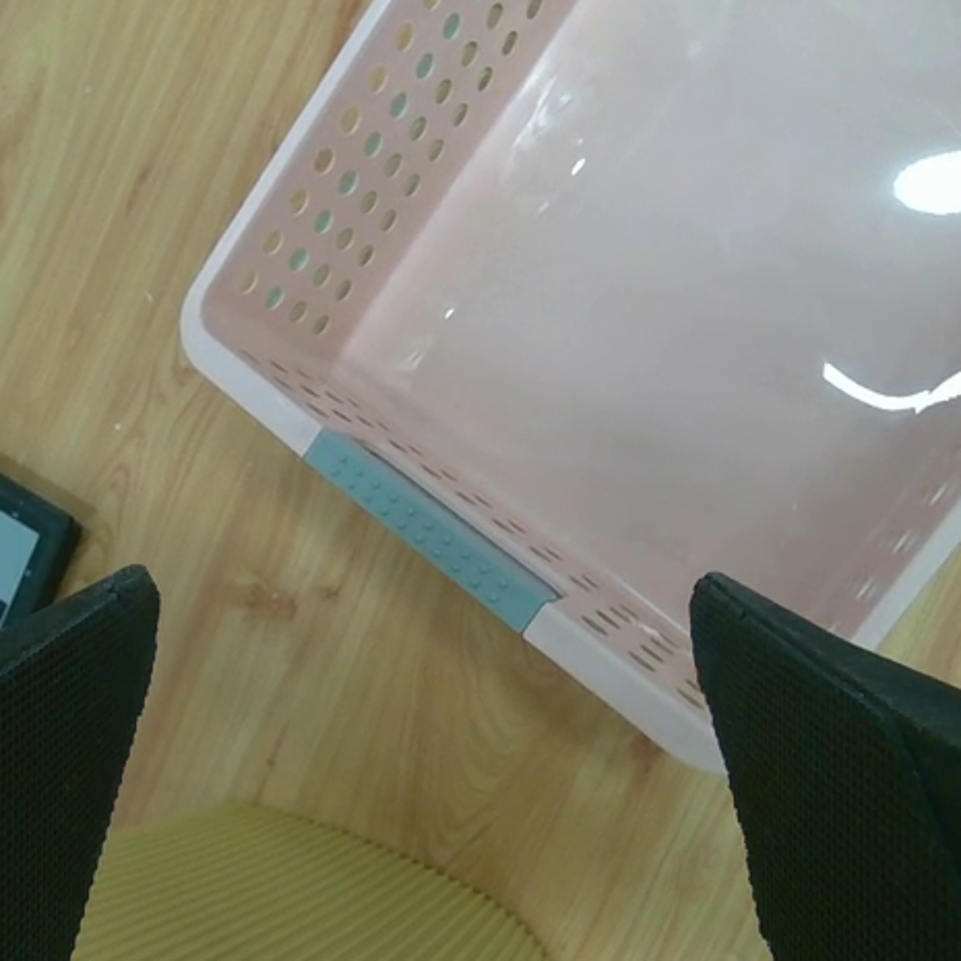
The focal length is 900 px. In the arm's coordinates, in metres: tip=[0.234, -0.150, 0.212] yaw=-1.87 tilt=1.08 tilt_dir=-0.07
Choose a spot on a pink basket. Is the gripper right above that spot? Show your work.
Pink basket: pixel (703, 242)
Where the gripper would land: (556, 599)
Offset right in the image ≈ 0.029 m
Offset up in the image ≈ 0.137 m
Image right, in the arm's axes = (cos(yaw), sin(yaw)) = (cos(-1.87), sin(-1.87)) = (-0.295, -0.956)
Image up, in the arm's axes = (-sin(yaw), cos(yaw)) = (0.956, -0.295)
Move = offset right * image right + offset up * image up = 0.029 * (-0.295, -0.956) + 0.137 * (0.956, -0.295) = (0.122, -0.068) m
Target = tip + move = (0.234, -0.150) + (0.122, -0.068) = (0.356, -0.218) m
Length of the move = sqrt(0.122^2 + (-0.068)^2) = 0.140 m
Lined up (within 0.02 m)? 0.140 >= 0.02, so no
